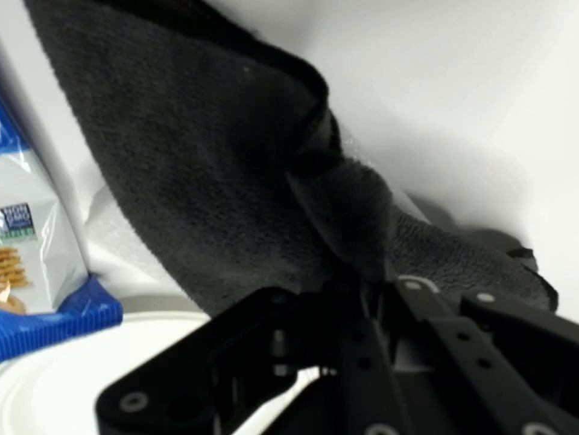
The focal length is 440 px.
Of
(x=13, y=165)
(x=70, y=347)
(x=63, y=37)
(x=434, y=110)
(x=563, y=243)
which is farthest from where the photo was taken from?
(x=563, y=243)

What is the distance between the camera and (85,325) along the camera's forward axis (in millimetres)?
243

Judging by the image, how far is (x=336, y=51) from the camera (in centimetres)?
20.0

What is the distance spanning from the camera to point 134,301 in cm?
26.4

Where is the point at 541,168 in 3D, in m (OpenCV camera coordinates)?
(0.149, -0.029, 0.270)

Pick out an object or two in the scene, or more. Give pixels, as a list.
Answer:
- napkin (204, 163)

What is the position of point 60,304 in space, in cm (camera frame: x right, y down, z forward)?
(-12.6, 4.8, 23.8)

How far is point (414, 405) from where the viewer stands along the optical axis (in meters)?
0.087

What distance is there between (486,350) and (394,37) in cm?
15.2

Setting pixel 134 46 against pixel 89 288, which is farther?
pixel 89 288

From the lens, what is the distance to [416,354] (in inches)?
4.31

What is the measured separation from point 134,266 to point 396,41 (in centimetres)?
17.9

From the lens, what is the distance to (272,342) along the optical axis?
11.6 cm

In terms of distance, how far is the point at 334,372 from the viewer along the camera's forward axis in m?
0.090

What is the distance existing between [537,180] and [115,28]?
24.7 cm

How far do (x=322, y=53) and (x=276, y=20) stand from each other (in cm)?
2.6

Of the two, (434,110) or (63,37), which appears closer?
(63,37)

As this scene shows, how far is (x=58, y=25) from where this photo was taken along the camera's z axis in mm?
146
